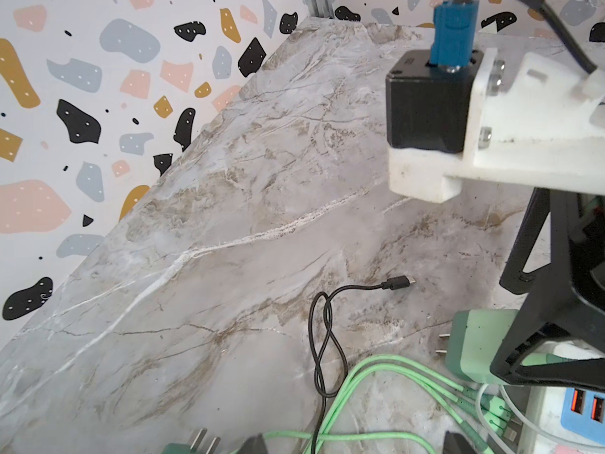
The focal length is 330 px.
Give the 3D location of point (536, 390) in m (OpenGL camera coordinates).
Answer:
(0.142, -0.092, -0.170)

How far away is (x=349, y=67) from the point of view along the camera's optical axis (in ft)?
1.531

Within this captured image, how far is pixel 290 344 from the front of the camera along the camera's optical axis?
0.264 meters

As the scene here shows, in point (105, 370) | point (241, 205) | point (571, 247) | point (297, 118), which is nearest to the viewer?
point (571, 247)

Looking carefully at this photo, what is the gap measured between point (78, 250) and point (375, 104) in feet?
1.231

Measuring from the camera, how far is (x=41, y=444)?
0.928 feet

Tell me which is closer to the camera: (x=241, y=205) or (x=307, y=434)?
(x=307, y=434)

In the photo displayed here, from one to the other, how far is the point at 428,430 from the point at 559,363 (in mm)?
102

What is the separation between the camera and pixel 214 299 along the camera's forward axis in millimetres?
312

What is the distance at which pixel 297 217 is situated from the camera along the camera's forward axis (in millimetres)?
339

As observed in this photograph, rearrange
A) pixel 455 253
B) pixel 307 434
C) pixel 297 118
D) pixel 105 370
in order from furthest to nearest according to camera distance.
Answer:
1. pixel 297 118
2. pixel 105 370
3. pixel 455 253
4. pixel 307 434

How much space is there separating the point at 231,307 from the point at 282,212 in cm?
10.4

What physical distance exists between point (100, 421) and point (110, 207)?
23.5 cm

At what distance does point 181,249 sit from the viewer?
0.360 m

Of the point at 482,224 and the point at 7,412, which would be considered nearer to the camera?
the point at 482,224

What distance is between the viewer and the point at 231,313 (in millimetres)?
299

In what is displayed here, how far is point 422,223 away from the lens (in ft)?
0.951

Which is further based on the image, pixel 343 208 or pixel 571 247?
pixel 343 208

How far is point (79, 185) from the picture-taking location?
0.406 meters

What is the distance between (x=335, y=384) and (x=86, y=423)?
203mm

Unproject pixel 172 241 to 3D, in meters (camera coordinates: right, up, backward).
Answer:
(-0.131, -0.016, -0.372)

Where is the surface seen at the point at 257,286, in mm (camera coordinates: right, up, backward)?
(-39, -52, -306)

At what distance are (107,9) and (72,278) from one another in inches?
10.13
